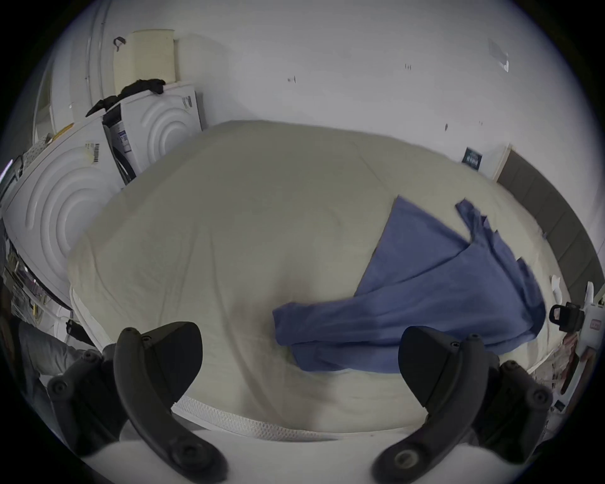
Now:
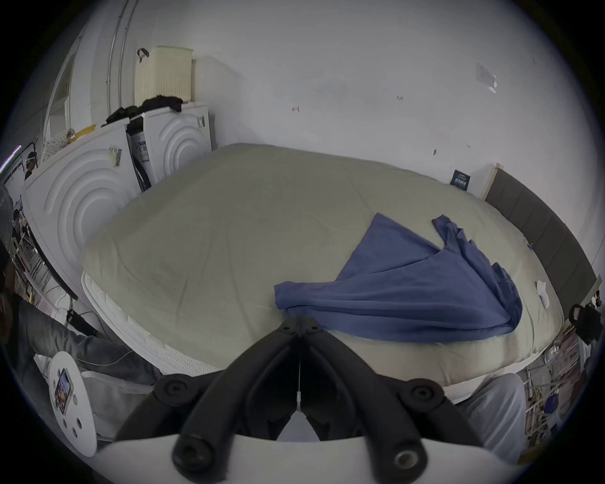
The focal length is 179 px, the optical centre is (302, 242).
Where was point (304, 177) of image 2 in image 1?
[306, 153]
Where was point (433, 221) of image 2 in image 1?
[457, 206]
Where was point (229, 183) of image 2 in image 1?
[216, 165]
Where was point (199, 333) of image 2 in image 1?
hidden
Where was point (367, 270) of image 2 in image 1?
[394, 276]
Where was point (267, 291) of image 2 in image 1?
[263, 315]
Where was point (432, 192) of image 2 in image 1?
[448, 171]
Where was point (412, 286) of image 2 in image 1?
[446, 295]
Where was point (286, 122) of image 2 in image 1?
[282, 95]
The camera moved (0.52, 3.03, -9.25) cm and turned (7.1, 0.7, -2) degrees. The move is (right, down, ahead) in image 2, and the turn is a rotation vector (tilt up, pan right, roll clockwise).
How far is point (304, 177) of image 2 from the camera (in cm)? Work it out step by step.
Same point in image 1: (306, 153)
Lens distortion: too large to triangulate
Depth ~ 63.1 cm
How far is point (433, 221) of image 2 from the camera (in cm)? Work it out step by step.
Same point in image 1: (457, 206)
Lens distortion: too large to triangulate
Depth ~ 48.0 cm
